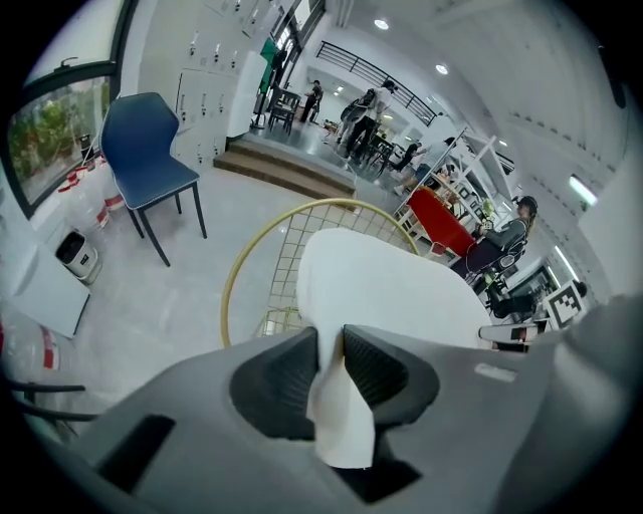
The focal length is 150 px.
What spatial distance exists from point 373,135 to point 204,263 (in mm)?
3567

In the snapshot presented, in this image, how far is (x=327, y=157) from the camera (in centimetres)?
213.1

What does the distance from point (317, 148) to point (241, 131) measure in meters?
1.29

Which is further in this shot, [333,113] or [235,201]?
[333,113]

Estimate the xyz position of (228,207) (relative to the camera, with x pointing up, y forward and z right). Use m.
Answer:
(0.385, 1.084, -0.781)

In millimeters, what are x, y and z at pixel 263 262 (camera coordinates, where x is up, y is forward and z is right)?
(-51, 942, -396)

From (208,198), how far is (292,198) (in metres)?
0.81

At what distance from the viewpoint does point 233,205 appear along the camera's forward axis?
1.12 meters

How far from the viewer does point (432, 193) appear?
159.7cm

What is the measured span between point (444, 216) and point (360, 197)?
132.4 cm

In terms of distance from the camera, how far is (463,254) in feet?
4.46

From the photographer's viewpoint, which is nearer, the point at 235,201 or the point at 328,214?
the point at 235,201

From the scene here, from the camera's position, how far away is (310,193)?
1662 millimetres

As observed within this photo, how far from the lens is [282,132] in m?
2.22

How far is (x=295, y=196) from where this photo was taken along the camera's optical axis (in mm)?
1571

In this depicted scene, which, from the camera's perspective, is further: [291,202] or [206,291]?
[291,202]

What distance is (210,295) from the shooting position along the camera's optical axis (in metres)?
0.67
